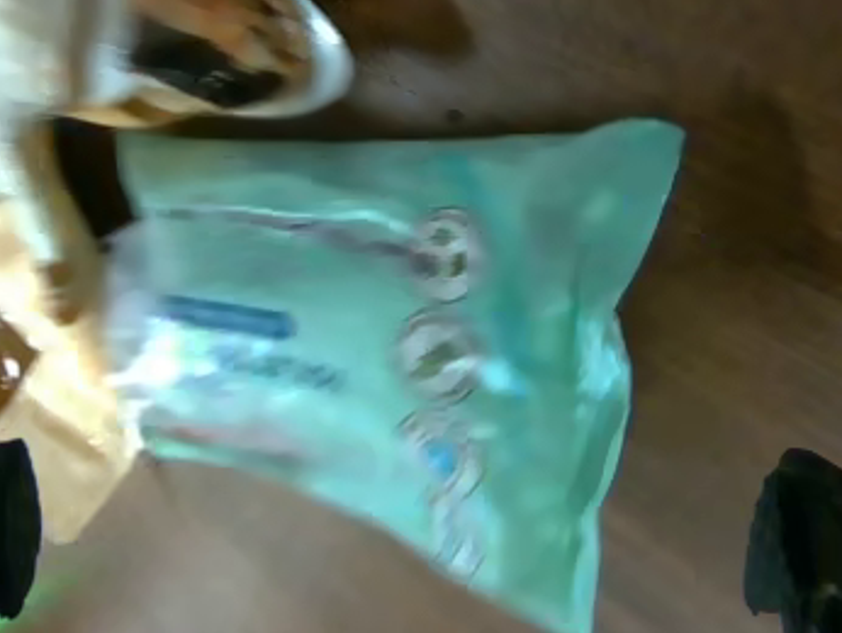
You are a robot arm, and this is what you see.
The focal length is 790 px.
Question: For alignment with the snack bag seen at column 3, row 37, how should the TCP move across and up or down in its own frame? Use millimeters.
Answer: Shift 78 mm left and 35 mm up.

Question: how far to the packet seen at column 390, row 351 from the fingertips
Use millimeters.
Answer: About 32 mm.

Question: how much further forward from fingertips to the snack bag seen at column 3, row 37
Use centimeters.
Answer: The snack bag seen at column 3, row 37 is 8.8 cm ahead.

